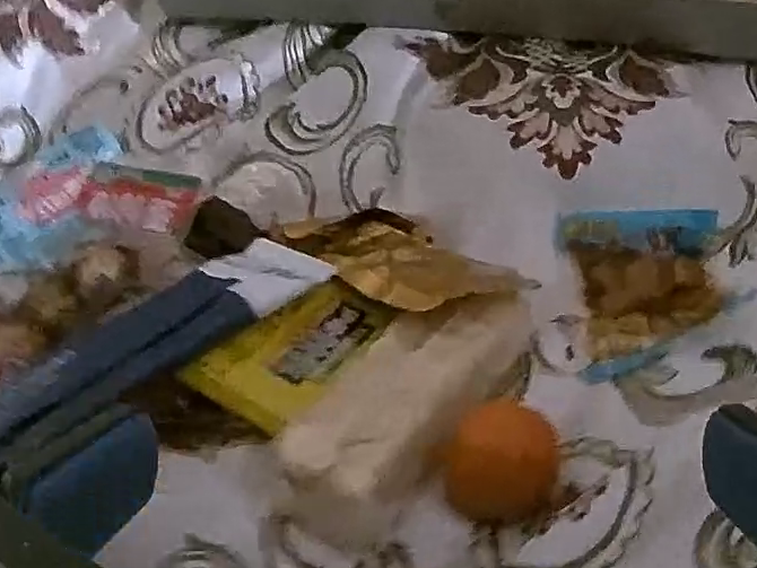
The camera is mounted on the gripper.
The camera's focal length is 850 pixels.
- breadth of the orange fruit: 3.6 centimetres
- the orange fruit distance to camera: 24.4 centimetres
